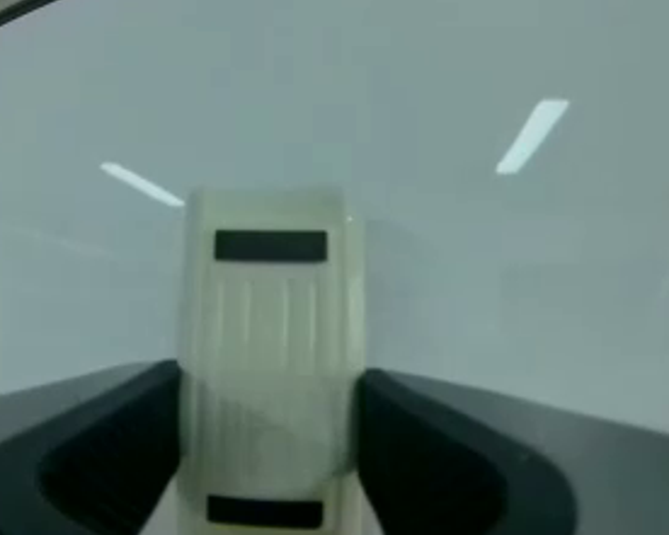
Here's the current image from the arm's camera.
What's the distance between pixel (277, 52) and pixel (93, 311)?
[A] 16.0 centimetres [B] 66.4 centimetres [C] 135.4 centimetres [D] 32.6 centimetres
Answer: [A]
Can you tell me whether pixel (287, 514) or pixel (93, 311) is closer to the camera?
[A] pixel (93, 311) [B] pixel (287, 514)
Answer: [B]
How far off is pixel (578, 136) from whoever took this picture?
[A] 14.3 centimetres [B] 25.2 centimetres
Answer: [A]
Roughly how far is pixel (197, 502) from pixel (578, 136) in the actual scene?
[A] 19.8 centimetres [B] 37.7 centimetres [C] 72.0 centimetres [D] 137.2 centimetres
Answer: [A]
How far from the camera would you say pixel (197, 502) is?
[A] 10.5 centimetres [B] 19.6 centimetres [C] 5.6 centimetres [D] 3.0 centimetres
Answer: [A]
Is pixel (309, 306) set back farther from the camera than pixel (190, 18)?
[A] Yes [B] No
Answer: [B]
